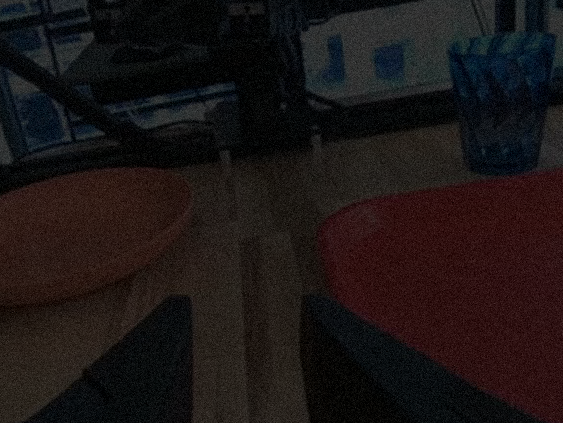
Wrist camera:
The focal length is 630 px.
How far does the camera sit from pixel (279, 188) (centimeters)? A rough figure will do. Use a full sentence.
In this image, the depth of pixel (279, 188) is roughly 65 centimeters.

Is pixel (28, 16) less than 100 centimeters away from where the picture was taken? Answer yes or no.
No.

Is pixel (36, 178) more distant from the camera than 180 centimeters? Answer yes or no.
No.

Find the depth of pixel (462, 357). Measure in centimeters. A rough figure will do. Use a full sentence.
The distance between the lens and pixel (462, 357) is 37 centimeters.

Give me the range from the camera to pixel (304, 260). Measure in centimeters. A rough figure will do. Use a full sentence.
From the lens, pixel (304, 260) is about 51 centimeters away.

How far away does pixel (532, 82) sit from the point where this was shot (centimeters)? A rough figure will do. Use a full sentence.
Pixel (532, 82) has a depth from the camera of 57 centimeters.

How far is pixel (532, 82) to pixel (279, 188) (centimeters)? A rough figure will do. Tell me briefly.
Straight-line distance, pixel (532, 82) to pixel (279, 188): 25 centimeters.

